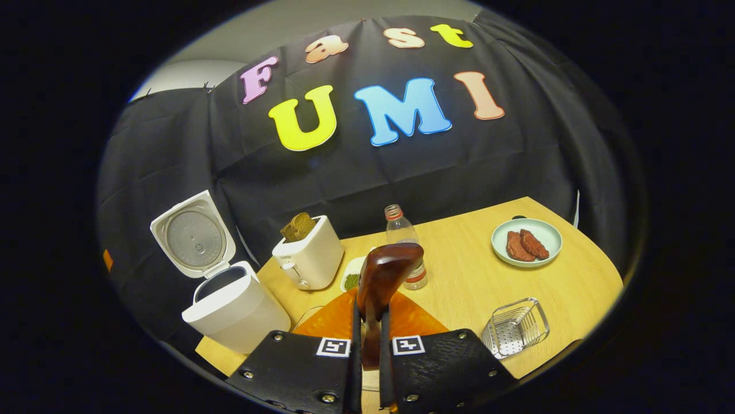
ok so the toaster seen at (309, 258) and the spot at pixel (250, 195), which one is further away from the camera in this shot the spot at pixel (250, 195)
Which is the more faraway one, the wooden spoon seen at (382, 282) or the rice cooker seen at (238, 310)? the rice cooker
In terms of distance from the camera, does the spot at pixel (224, 256) exceed the wooden table seen at (505, 287)? True or false? true
Find the depth of the spot at pixel (238, 94). around 66.7 centimetres
What's the distance to the plastic bottle seen at (401, 230) from the camera position? around 33.6 centimetres
Depth reading at the spot at pixel (493, 193)? around 67.3 centimetres
Tell me how far into the scene the spot at pixel (282, 217) sits, measured from the camera. around 88.9 centimetres
Along the viewing direction, how far away is the spot at pixel (433, 240)? around 56.4 centimetres
